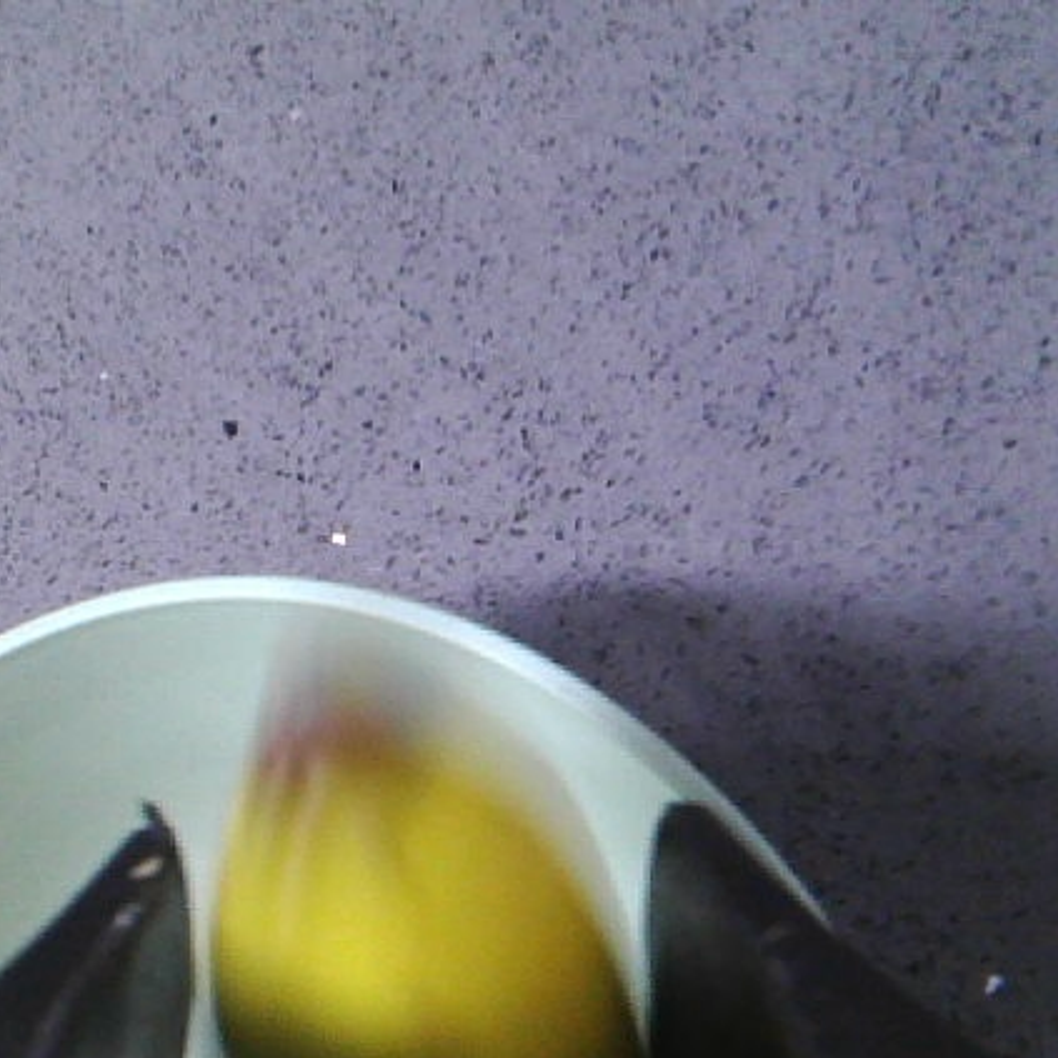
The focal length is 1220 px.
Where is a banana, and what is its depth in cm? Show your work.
Pixel: (426, 1024)
Edges: (213, 945), (609, 945)
Size in the image = 609 - 213 = 396 px
Physical size ≈ 4.1 cm
Distance = focal length · physical size / size in the image = 1220 · 4.1 / 396 = 12.6 cm
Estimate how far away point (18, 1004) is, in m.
0.084
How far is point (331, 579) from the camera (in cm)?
28.9
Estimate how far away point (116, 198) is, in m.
0.368
